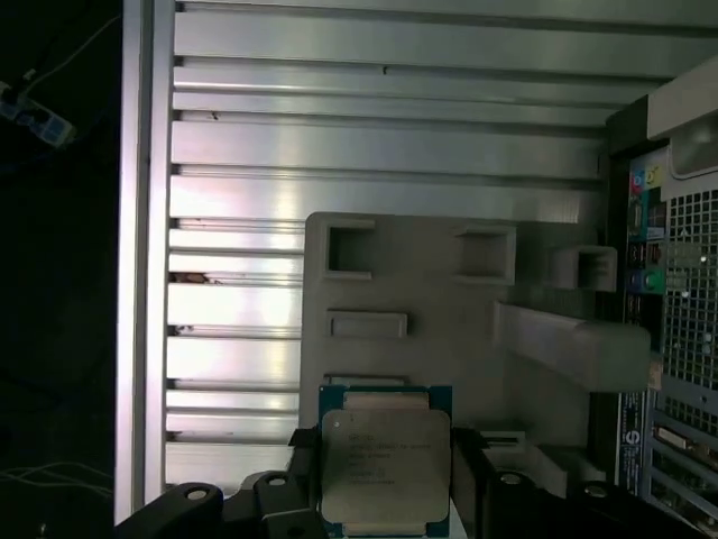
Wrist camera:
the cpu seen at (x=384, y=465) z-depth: 5.5 inches
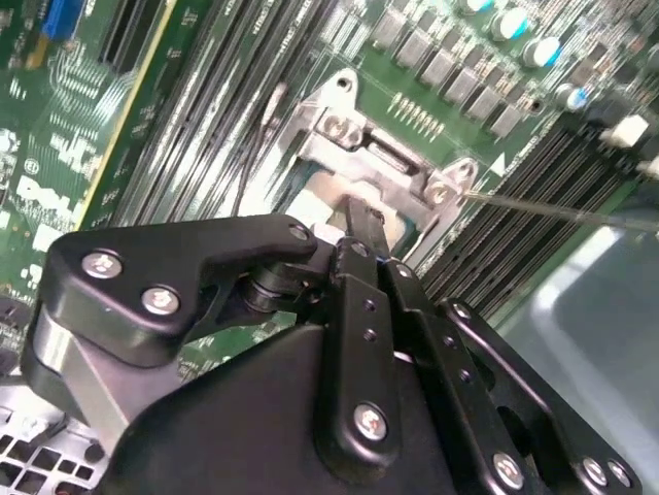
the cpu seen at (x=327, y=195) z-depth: 6.0 inches
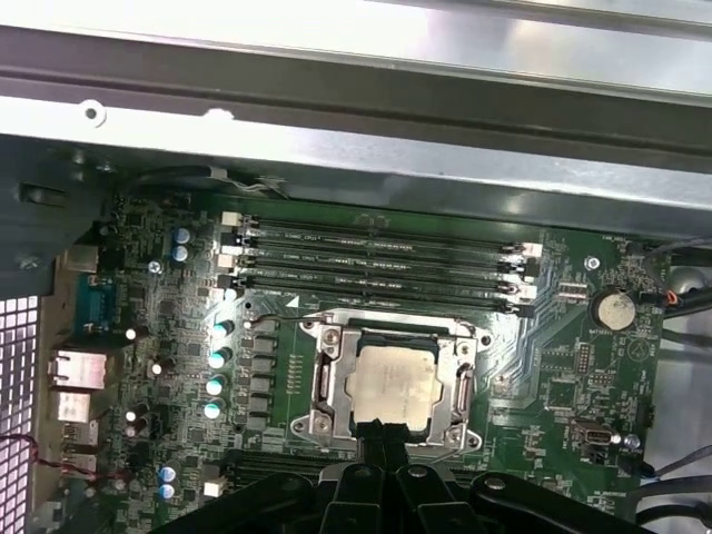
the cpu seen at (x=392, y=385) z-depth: 9.0 inches
